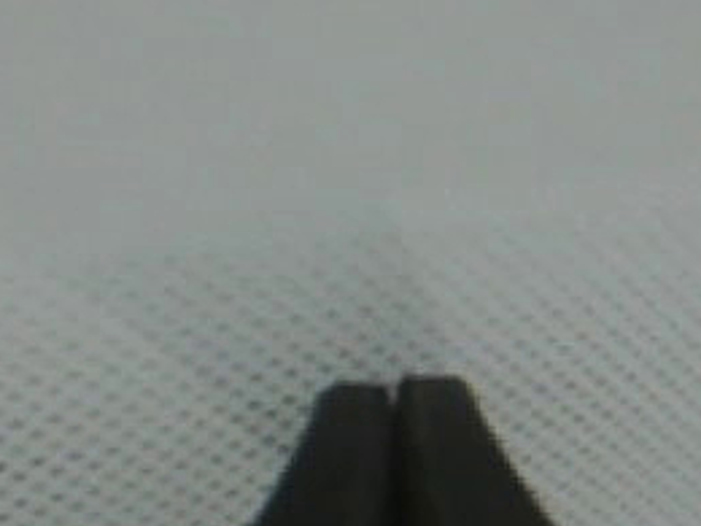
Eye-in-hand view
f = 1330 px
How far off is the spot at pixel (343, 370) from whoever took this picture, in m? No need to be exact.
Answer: About 0.13 m.
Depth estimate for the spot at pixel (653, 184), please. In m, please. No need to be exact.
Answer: About 0.12 m.
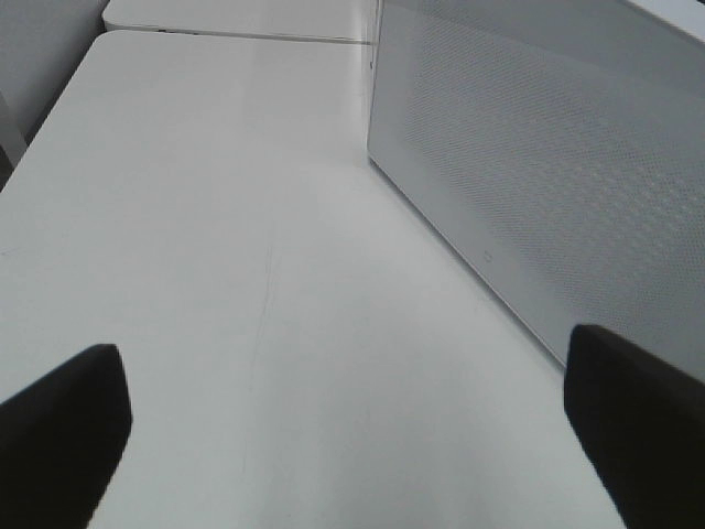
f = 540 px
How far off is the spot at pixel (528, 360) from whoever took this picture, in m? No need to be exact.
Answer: About 0.40 m.
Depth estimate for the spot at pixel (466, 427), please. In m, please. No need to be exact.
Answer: About 0.36 m.
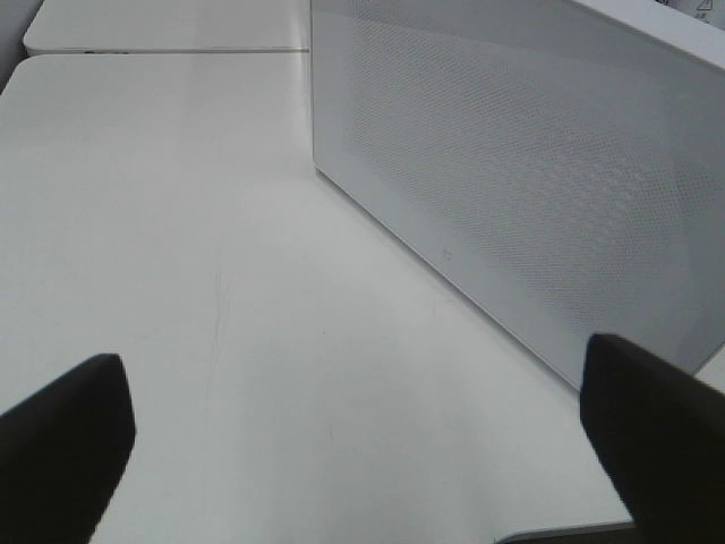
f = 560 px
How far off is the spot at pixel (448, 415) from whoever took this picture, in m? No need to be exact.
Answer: About 0.39 m.
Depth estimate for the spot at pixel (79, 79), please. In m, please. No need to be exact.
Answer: About 0.66 m.
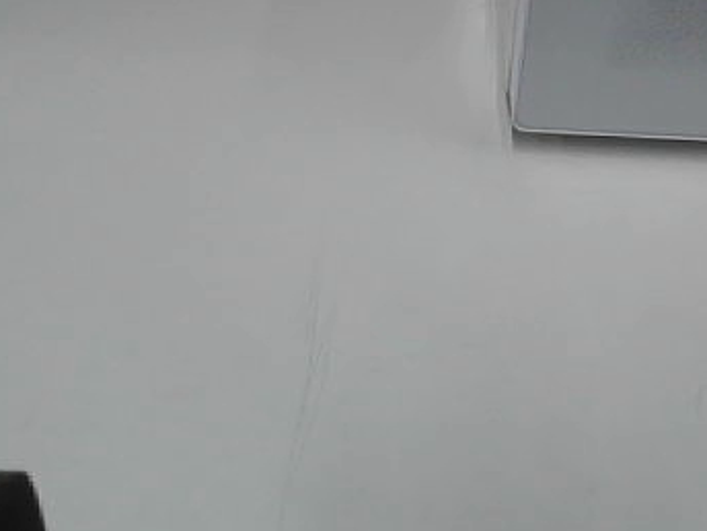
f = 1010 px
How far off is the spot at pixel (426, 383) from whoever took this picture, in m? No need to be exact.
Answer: About 0.44 m.
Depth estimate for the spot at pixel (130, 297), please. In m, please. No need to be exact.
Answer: About 0.49 m.
